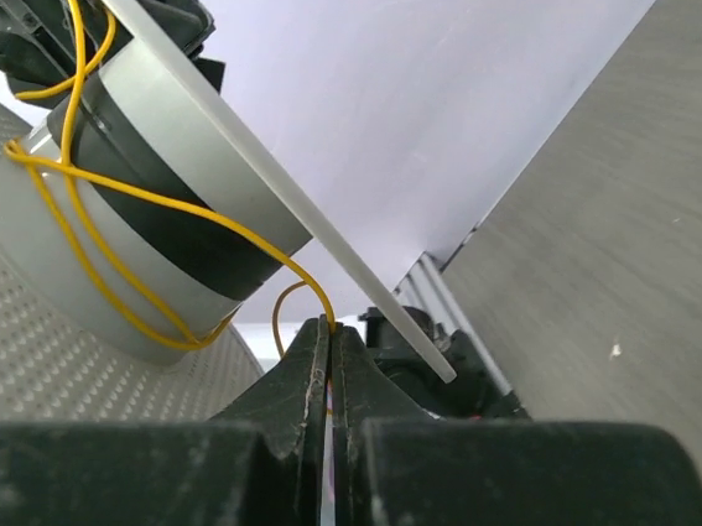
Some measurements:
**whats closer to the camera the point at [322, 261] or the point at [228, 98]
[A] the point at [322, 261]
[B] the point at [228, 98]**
B

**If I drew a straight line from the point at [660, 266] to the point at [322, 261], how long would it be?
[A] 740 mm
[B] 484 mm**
B

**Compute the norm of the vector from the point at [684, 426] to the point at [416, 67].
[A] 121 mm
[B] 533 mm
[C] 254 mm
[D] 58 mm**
B

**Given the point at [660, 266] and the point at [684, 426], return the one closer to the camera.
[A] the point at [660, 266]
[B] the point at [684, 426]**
B

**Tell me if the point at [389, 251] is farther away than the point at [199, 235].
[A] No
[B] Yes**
B

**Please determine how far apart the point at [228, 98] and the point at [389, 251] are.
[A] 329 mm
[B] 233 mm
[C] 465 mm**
A

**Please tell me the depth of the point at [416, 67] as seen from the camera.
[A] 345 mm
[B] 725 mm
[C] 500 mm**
B

